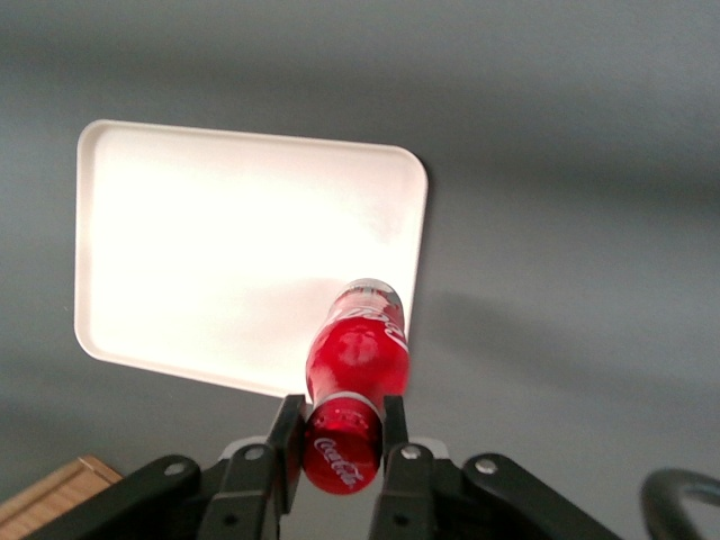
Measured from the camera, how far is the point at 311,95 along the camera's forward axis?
16.33 inches

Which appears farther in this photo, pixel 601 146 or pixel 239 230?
pixel 239 230

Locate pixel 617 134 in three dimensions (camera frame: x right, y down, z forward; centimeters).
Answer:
(21.9, -11.9, 37.4)

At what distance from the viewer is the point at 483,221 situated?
0.402 meters

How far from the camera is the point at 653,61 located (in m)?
0.363

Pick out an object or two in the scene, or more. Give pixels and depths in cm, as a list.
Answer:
- tray [215,248]: 45.1 cm
- bottle [358,351]: 18.5 cm

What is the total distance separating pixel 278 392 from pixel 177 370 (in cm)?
11.9

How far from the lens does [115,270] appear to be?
47.4 centimetres

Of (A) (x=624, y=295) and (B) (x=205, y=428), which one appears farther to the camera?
(B) (x=205, y=428)

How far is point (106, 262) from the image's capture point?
18.71 inches

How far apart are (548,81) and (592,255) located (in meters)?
0.160

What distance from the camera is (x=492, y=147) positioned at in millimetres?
393

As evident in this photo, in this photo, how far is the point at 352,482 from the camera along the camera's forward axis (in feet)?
0.444

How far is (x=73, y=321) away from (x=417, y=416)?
0.400 meters

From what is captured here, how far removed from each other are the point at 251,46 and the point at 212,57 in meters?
0.043

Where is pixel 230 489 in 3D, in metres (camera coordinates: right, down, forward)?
(-0.030, 0.049, 0.095)

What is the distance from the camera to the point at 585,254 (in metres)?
0.390

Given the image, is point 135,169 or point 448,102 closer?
point 448,102
